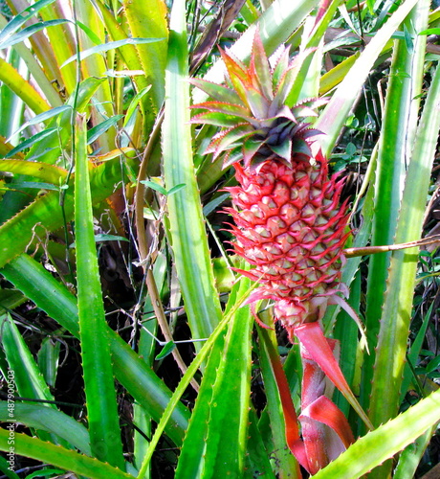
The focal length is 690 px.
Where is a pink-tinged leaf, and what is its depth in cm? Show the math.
Location: (287, 406)
Opposite edges: (264, 334), (299, 476)
Apparent size = sqrt((299 - 264)^2 + (476 - 334)^2) = 146 px
True size ≈ 13.5 cm
Depth = focal length * true size / apparent size = 690 * 13.5 / 146 = 63.8 cm
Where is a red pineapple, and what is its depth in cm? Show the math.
Location: (287, 230)
Opposite edges: (256, 34), (329, 460)
Apparent size = sqrt((329 - 256)^2 + (460 - 34)^2) = 432 px
True size ≈ 36.8 cm
Depth = focal length * true size / apparent size = 690 * 36.8 / 432 = 58.8 cm
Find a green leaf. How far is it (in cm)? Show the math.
Location: (95, 320)
Opposite edges: (77, 119), (106, 461)
Apparent size = sqrt((106 - 77)^2 + (461 - 119)^2) = 343 px
True size ≈ 33.2 cm
Depth = focal length * true size / apparent size = 690 * 33.2 / 343 = 66.8 cm
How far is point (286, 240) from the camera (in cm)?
58.2
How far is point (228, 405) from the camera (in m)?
0.62
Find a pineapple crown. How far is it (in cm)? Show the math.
Location: (258, 110)
Opposite edges: (229, 52), (288, 165)
Apparent size = sqrt((288 - 229)^2 + (165 - 52)^2) = 127 px
True size ≈ 10.7 cm
Depth = focal length * true size / apparent size = 690 * 10.7 / 127 = 58.1 cm
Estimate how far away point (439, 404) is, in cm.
53.4
